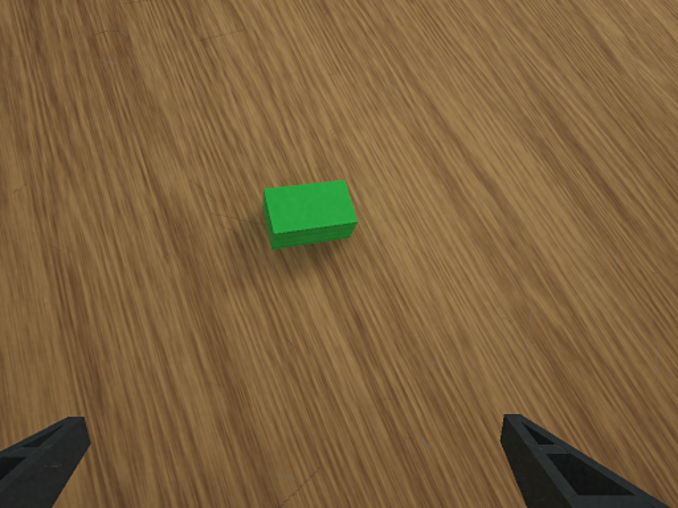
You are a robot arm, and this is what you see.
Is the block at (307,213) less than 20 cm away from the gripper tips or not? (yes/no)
Yes
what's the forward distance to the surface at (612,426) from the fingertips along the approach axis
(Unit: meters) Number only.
0.093
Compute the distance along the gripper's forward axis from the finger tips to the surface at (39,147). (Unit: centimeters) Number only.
13.8
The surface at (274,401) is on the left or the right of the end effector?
left
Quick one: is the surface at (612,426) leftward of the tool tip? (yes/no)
No
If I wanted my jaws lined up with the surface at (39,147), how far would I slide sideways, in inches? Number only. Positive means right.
-5.6
